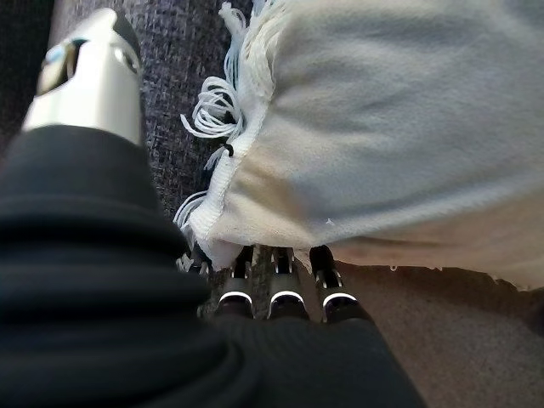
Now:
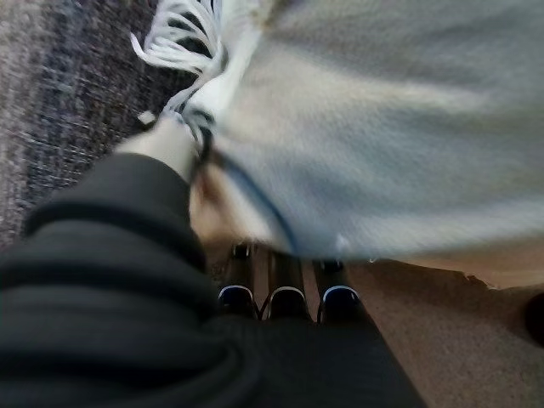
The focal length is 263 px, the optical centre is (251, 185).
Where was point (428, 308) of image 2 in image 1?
[450, 307]
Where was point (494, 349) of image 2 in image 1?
[515, 347]
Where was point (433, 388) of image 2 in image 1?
[456, 384]
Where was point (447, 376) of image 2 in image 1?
[469, 372]
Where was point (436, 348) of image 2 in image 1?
[458, 346]
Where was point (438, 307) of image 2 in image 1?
[459, 306]
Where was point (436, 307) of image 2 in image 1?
[458, 306]
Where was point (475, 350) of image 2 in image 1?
[497, 348]
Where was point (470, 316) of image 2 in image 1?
[491, 315]
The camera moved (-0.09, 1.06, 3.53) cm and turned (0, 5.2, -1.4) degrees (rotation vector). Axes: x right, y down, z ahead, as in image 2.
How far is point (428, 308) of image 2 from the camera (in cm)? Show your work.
In image 1: (450, 307)
Lens distortion: small
With the camera's turn undone = (450, 307) rotated by (0, -5.2, 1.4) degrees = (412, 304)
Disparity in x = 412 - 428 = -16 px
Pixels from centre = 412 - 251 = 161 px
Depth = (focal length * move right - pixels from centre * move ahead) / disparity = (263 * (-0.09) - 161 * 3.53) / (-16) = (-23.67 - 568.33) / (-16) = -592 / (-16) = 37.0 cm
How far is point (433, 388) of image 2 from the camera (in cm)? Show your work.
In image 1: (456, 384)
Lens distortion: small
With the camera's turn undone = (456, 384) rotated by (0, -5.2, 1.4) degrees = (416, 376)
Disparity in x = 416 - 433 = -17 px
Pixels from centre = 416 - 251 = 165 px
Depth = (focal length * move right - pixels from centre * move ahead) / disparity = (263 * (-0.09) - 165 * 3.53) / (-17) = (-23.67 - 582.45) / (-17) = -606.12 / (-17) = 35.7 cm
